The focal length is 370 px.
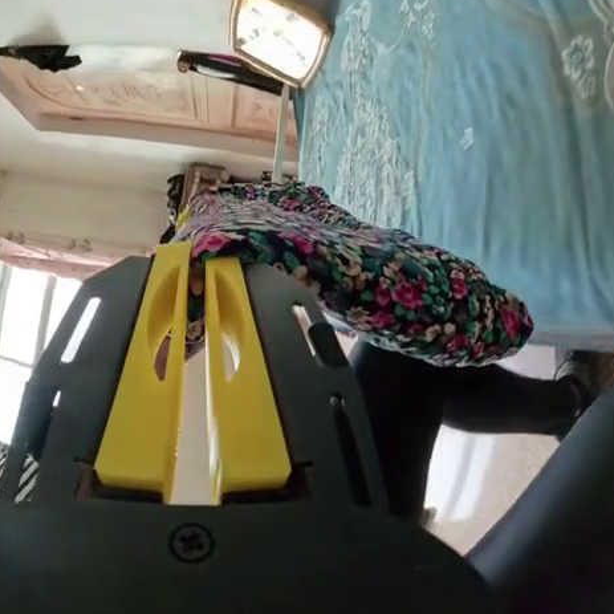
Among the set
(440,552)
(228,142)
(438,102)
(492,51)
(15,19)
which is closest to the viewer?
(440,552)

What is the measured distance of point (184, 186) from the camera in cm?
256.2

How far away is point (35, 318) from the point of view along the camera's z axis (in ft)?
10.54

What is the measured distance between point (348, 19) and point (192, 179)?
6.294 feet

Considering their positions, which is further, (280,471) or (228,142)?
(228,142)

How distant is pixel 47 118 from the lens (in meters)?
2.02

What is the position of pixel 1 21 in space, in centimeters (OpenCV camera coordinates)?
(-128.9, -129.0, 96.9)

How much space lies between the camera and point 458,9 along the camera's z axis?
0.40 m

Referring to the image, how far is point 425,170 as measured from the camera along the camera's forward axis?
1.714 feet

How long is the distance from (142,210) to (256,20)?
2.47 meters

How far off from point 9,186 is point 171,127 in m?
2.13

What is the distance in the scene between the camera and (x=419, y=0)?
0.50 meters

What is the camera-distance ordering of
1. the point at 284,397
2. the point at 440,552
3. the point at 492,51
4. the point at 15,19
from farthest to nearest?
the point at 15,19, the point at 492,51, the point at 284,397, the point at 440,552

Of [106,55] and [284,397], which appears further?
[106,55]

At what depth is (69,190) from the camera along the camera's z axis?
2.97 metres

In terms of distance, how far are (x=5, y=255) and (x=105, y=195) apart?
1.22m

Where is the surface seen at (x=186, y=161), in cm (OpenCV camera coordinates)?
(-86.6, -108.3, 254.2)

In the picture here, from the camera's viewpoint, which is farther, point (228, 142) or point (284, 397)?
point (228, 142)

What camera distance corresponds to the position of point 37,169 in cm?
275.8

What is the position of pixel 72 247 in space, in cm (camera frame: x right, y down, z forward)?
(-217.0, -53.0, 299.2)

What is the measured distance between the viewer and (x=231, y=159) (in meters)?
2.47

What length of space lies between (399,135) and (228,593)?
26.57 inches

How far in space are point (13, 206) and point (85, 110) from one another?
1.70 m
